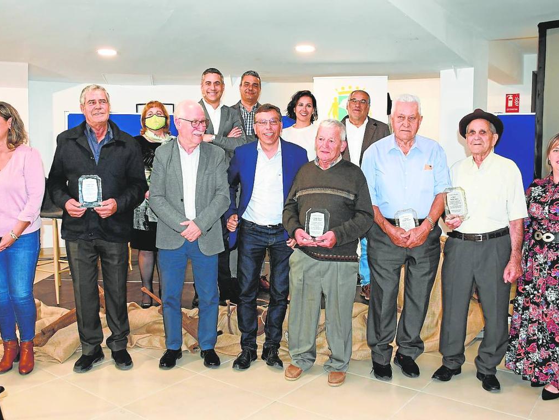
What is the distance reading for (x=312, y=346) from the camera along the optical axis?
3.35 meters

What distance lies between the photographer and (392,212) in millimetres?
3264

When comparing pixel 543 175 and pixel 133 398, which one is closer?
pixel 133 398

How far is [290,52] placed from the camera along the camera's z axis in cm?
603

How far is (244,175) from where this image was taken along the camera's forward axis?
134 inches

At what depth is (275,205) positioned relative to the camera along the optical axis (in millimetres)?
3397

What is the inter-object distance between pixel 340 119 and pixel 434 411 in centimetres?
333

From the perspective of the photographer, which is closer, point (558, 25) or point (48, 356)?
point (48, 356)

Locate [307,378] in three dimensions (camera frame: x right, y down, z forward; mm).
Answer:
(176, 1044, 3370)

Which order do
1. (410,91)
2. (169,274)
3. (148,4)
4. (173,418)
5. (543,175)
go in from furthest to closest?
(410,91)
(543,175)
(148,4)
(169,274)
(173,418)

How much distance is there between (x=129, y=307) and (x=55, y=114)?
481 centimetres

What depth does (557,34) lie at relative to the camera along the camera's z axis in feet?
17.3

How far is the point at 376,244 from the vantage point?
3.29m

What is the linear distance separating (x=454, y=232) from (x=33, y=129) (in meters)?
6.84

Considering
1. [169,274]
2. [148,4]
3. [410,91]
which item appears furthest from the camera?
[410,91]

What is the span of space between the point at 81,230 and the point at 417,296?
208 cm

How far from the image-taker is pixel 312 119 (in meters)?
4.65

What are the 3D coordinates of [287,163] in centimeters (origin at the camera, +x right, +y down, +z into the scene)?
(5, -29, 339)

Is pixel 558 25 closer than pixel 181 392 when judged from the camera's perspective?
No

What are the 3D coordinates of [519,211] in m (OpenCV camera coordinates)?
(1.35, 0.01, 3.03)

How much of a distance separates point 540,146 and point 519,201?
2692 mm

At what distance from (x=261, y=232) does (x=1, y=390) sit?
5.53ft

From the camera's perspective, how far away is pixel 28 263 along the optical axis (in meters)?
3.38
